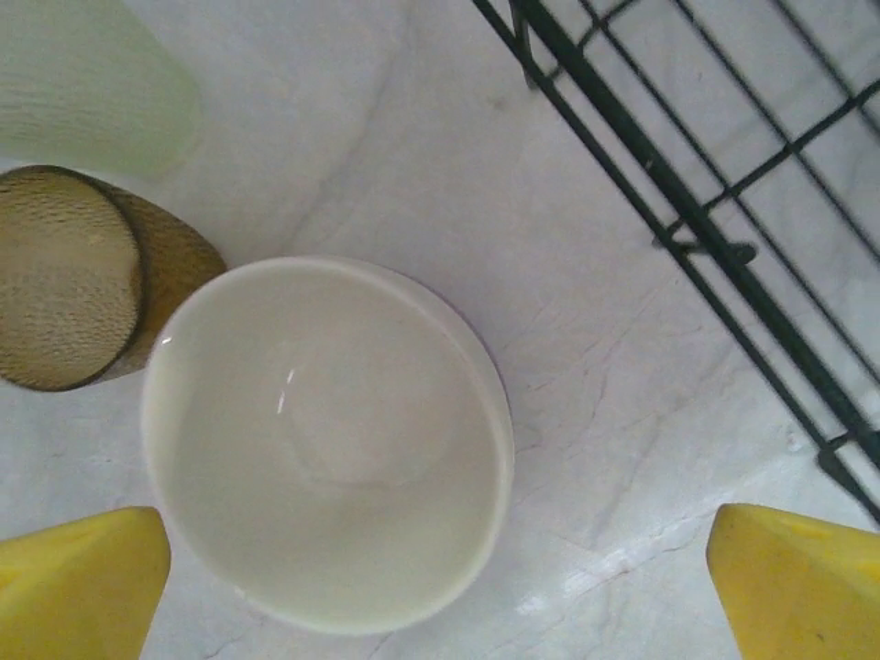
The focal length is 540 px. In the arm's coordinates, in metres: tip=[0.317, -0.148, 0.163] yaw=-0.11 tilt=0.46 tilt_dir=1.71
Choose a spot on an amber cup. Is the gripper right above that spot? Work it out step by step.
Amber cup: pixel (83, 275)
Spot straight below the gripper: (460, 452)
Gap right in the image: about -0.161 m
Gap up in the image: about 0.058 m
Image right, in the arm's axes = (cos(yaw), sin(yaw)) = (cos(-0.11), sin(-0.11)) = (0.994, -0.110)
Image up, in the arm's axes = (-sin(yaw), cos(yaw)) = (0.110, 0.994)
Move = gap right * image right + gap up * image up = -0.161 * (0.994, -0.110) + 0.058 * (0.110, 0.994) = (-0.154, 0.075) m
Goal = tip + move = (0.317, -0.148) + (-0.154, 0.075) = (0.163, -0.073) m
Length of the move = sqrt((-0.154)^2 + 0.075^2) = 0.171 m
Lined up (within 0.02 m)? 0.171 >= 0.02, so no
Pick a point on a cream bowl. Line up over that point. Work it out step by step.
Cream bowl: pixel (327, 440)
Spot straight below the gripper: (460, 452)
Gap right in the image: about -0.067 m
Gap up in the image: about -0.016 m (measured in the arm's xy plane; from this camera angle, the point appears above the landing spot)
Image right, in the arm's axes = (cos(yaw), sin(yaw)) = (cos(-0.11), sin(-0.11)) = (0.994, -0.110)
Image up, in the arm's axes = (-sin(yaw), cos(yaw)) = (0.110, 0.994)
Move = gap right * image right + gap up * image up = -0.067 * (0.994, -0.110) + (-0.016) * (0.110, 0.994) = (-0.068, -0.009) m
Goal = tip + move = (0.317, -0.148) + (-0.068, -0.009) = (0.249, -0.157) m
Length of the move = sqrt((-0.068)^2 + (-0.009)^2) = 0.069 m
Lined up before moving (within 0.02 m)? 0.069 >= 0.02, so no
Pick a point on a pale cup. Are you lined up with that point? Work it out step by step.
Pale cup: pixel (90, 83)
Spot straight below the gripper: (460, 452)
Gap right in the image: about -0.119 m
Gap up in the image: about 0.116 m
Image right, in the arm's axes = (cos(yaw), sin(yaw)) = (cos(-0.11), sin(-0.11)) = (0.994, -0.110)
Image up, in the arm's axes = (-sin(yaw), cos(yaw)) = (0.110, 0.994)
Move = gap right * image right + gap up * image up = -0.119 * (0.994, -0.110) + 0.116 * (0.110, 0.994) = (-0.106, 0.128) m
Goal = tip + move = (0.317, -0.148) + (-0.106, 0.128) = (0.211, -0.020) m
Length of the move = sqrt((-0.106)^2 + 0.128^2) = 0.166 m
Lined up (within 0.02 m)? 0.166 >= 0.02, so no
